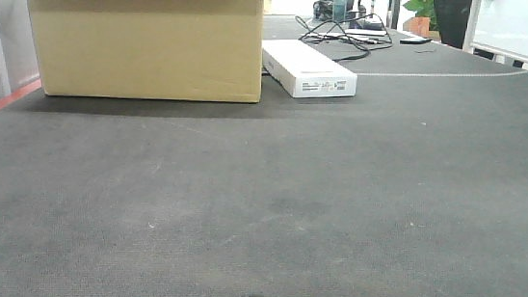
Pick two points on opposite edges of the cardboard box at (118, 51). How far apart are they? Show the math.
True size ≈ 44.7 cm
Edges: (37, 51), (260, 51)
Size in the image = 260 − 37 = 223 px
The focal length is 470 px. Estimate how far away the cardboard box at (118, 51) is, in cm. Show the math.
Distance from the camera = focal length × true size / size in the image = 470 × 44.7 / 223 = 94.2 cm
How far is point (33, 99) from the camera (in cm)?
99.4
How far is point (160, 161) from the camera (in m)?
0.682
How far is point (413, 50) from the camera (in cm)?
167.7
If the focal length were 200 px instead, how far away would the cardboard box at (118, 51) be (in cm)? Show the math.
Distance from the camera = focal length × true size / size in the image = 200 × 44.7 / 223 = 40.1 cm
